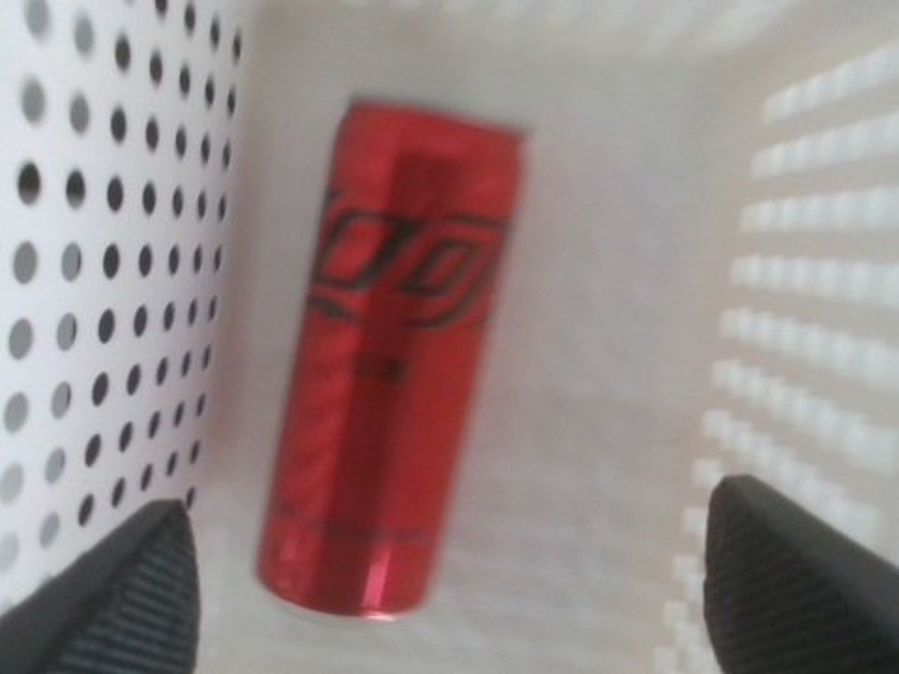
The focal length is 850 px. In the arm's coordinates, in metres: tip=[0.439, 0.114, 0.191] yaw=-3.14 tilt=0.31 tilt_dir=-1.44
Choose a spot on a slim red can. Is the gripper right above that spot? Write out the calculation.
Slim red can: at (394, 356)
Where the gripper would land: (467, 406)
Error right in the picture ~ -0.018 m
Error up in the picture ~ 0.021 m
Picture right, in the arm's axes = (cos(yaw), sin(yaw)) = (cos(-3.14), sin(-3.14)) = (-1.000, -0.002)
Picture up, in the arm's axes = (-sin(yaw), cos(yaw)) = (0.002, -1.000)
Move = error right * picture right + error up * picture up = -0.018 * (-1.000, -0.002) + 0.021 * (0.002, -1.000) = (0.018, -0.021) m
New position = tip + move = (0.439, 0.114) + (0.018, -0.021) = (0.457, 0.093) m
Length of the move = sqrt(0.018**2 + (-0.021)**2) = 0.028 m
Lined up (within 0.02 m)? 0.028 >= 0.02, so no
